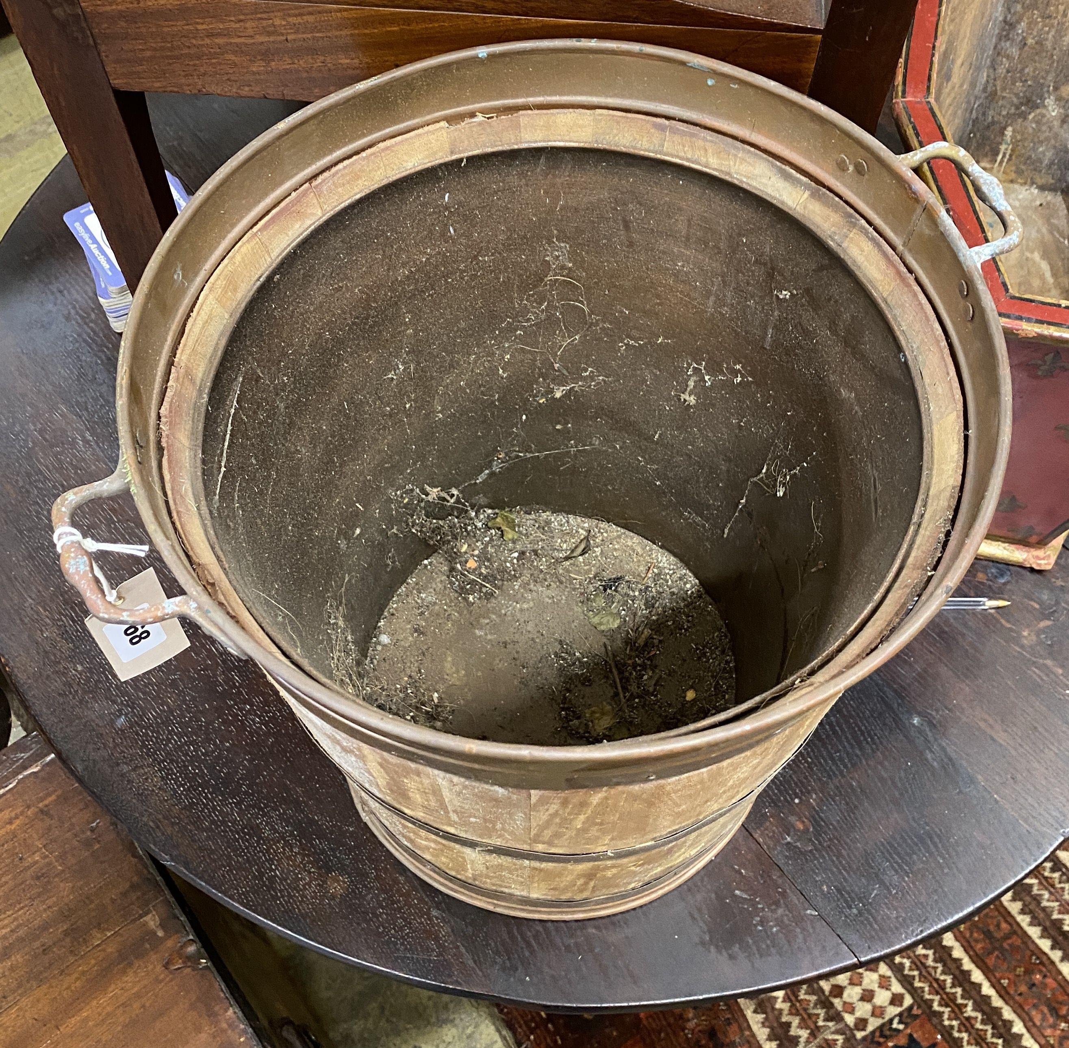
need width of the bucket rim
Roughly is fine. Reply in plain English. Answer: 33 centimetres, roughly.
If I'm looking through this camera, how far away is the paper auction tag? Roughly is fine. Reply in plain English. Answer: The depth is 79 centimetres.
